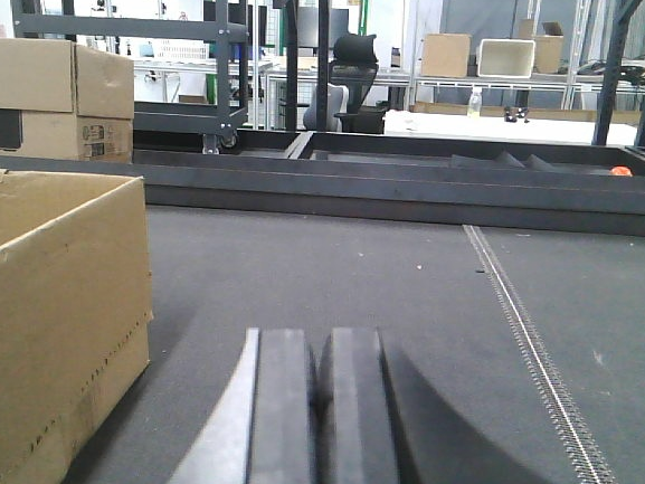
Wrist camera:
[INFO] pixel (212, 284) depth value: 29.3 in
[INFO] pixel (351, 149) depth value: 74.9 in
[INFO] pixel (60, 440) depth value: 16.0 in
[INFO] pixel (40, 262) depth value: 14.1 in
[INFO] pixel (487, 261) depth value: 33.7 in
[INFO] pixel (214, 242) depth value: 34.8 in
